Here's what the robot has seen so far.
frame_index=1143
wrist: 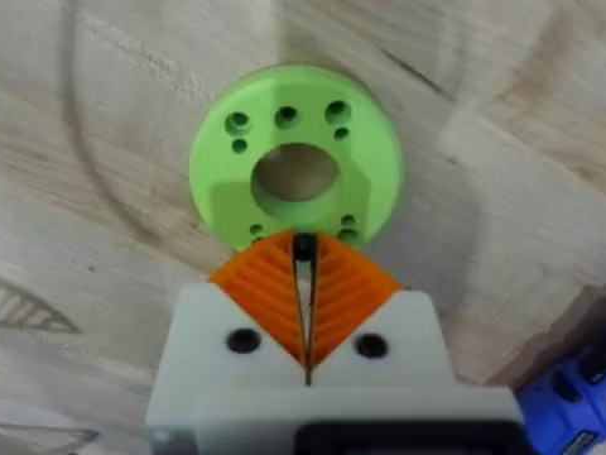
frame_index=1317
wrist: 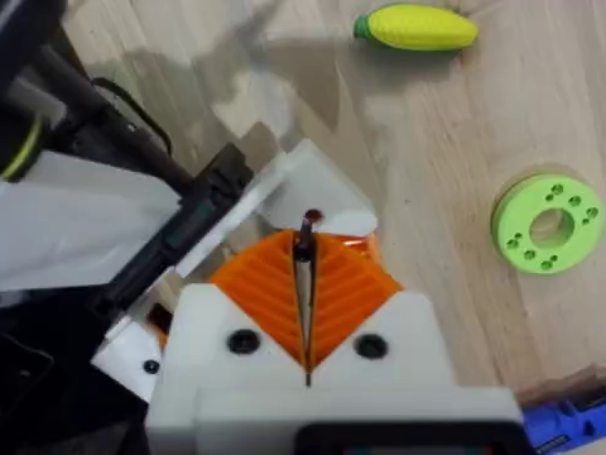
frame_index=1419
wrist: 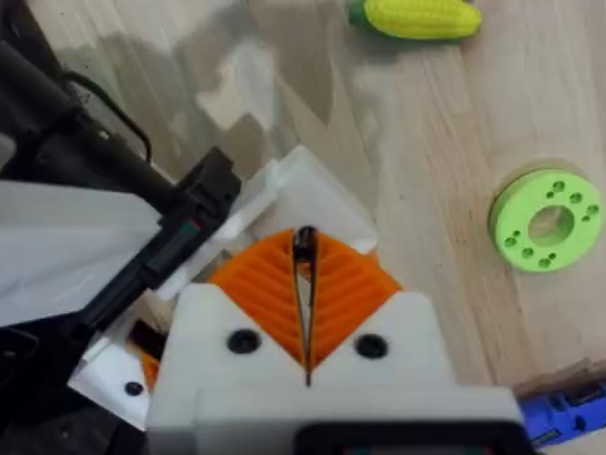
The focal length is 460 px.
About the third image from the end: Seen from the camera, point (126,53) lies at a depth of 7.0 inches.
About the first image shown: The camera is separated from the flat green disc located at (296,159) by 8.0 inches.
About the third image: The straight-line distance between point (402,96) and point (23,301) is 11.6 inches.
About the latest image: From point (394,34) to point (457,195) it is 5.8 inches.
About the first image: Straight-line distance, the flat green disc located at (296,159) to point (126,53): 3.1 inches.
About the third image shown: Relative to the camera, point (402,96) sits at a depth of 14.2 inches.
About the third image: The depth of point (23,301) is 6.3 inches.
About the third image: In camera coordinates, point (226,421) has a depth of 4.0 inches.
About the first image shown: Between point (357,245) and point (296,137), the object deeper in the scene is point (357,245).
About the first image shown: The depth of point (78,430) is 12.4 inches.
